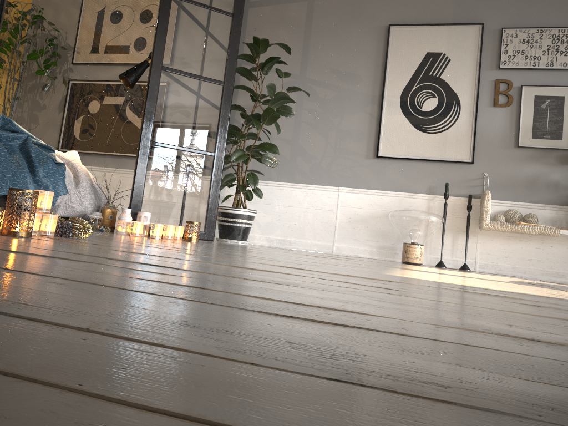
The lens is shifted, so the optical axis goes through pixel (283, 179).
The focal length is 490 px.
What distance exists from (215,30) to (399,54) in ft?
5.57

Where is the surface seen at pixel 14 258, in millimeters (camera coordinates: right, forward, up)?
(-678, 1233, -198)

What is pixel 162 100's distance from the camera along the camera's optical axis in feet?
11.6

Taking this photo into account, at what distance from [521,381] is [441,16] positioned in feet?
14.2

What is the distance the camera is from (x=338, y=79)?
15.0 ft

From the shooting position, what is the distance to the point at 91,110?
5.28 meters

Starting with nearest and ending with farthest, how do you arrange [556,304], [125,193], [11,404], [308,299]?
[11,404]
[308,299]
[556,304]
[125,193]

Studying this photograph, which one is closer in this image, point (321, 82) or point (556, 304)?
point (556, 304)

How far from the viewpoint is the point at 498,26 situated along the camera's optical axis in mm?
4230

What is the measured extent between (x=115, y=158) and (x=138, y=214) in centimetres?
205

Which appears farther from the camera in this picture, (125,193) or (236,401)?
(125,193)

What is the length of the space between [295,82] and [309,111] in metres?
0.33

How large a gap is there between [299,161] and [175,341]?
4046 mm

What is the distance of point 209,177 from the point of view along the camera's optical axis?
3688mm

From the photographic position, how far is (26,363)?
0.42 metres

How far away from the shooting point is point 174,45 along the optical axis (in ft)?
11.8

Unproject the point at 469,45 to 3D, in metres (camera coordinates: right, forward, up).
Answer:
(1.61, 4.25, 1.16)

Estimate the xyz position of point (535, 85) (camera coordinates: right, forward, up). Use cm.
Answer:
(208, 405, 77)

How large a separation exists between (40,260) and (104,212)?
228 cm

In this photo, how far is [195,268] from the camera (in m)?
1.46

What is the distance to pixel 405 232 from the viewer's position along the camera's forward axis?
152 inches

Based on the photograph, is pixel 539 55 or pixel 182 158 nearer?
pixel 182 158

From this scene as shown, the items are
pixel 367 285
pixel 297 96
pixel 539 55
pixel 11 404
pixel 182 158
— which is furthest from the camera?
pixel 297 96
